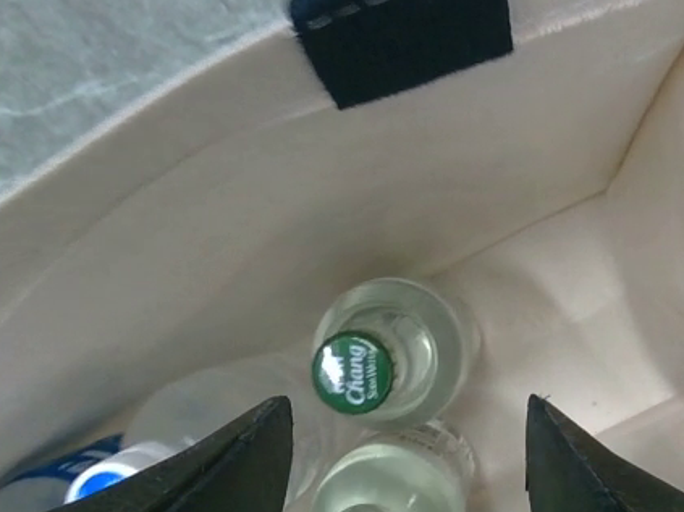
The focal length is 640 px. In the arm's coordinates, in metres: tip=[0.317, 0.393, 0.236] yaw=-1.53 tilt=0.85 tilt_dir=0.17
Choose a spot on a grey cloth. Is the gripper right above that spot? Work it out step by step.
Grey cloth: pixel (29, 44)
Where the gripper would land: (458, 368)
Offset right in the picture ≈ -0.282 m
Offset up in the picture ≈ 0.190 m
Picture right, in the arm's axes = (cos(yaw), sin(yaw)) = (cos(-1.53), sin(-1.53)) = (0.041, -0.999)
Picture up, in the arm's axes = (-sin(yaw), cos(yaw)) = (0.999, 0.041)
Move = offset right × picture right + offset up × picture up = -0.282 × (0.041, -0.999) + 0.190 × (0.999, 0.041) = (0.178, 0.290) m
Goal = tip + move = (0.317, 0.393) + (0.178, 0.290) = (0.495, 0.683) m
Length of the move = √(0.178² + 0.290²) = 0.340 m
Lined up (within 0.02 m)? 0.340 ≥ 0.02, so no
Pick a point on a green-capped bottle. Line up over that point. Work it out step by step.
Green-capped bottle: pixel (395, 344)
Where the gripper would land: (458, 368)
Offset right in the picture ≈ -0.018 m
Offset up in the picture ≈ 0.012 m
Picture right, in the arm's axes = (cos(yaw), sin(yaw)) = (cos(-1.53), sin(-1.53)) = (0.041, -0.999)
Picture up, in the arm's axes = (-sin(yaw), cos(yaw)) = (0.999, 0.041)
Move = offset right × picture right + offset up × picture up = -0.018 × (0.041, -0.999) + 0.012 × (0.999, 0.041) = (0.011, 0.018) m
Goal = tip + move = (0.317, 0.393) + (0.011, 0.018) = (0.328, 0.411) m
Length of the move = √(0.011² + 0.018²) = 0.021 m
Lined up already (within 0.02 m)? 0.021 ≥ 0.02, so no
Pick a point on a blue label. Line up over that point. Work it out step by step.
Blue label: pixel (62, 469)
Where the gripper would land: (458, 368)
Offset right in the picture ≈ -0.142 m
Offset up in the picture ≈ -0.035 m
Picture right, in the arm's axes = (cos(yaw), sin(yaw)) = (cos(-1.53), sin(-1.53)) = (0.041, -0.999)
Picture up, in the arm's axes = (-sin(yaw), cos(yaw)) = (0.999, 0.041)
Move = offset right × picture right + offset up × picture up = -0.142 × (0.041, -0.999) + (-0.035) × (0.999, 0.041) = (-0.041, 0.140) m
Goal = tip + move = (0.317, 0.393) + (-0.041, 0.140) = (0.276, 0.533) m
Length of the move = √((-0.041)² + 0.140²) = 0.146 m
Lined up already (within 0.02 m)? 0.146 ≥ 0.02, so no
